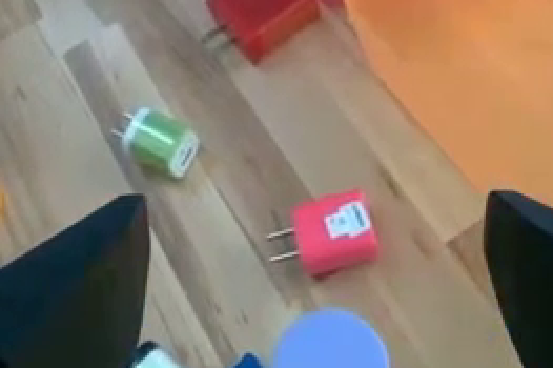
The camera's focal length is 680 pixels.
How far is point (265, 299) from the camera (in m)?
0.365
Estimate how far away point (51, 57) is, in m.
0.472
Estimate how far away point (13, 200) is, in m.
0.425
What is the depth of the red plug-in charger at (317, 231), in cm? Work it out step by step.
True size: about 3.7 cm
Endpoints: (308, 202), (331, 272)
Size in the image = sqrt((331 - 308)^2 + (272 - 202)^2) = 74 px
Distance = focal length * true size / size in the image = 680 * 3.7 / 74 = 34.0 cm
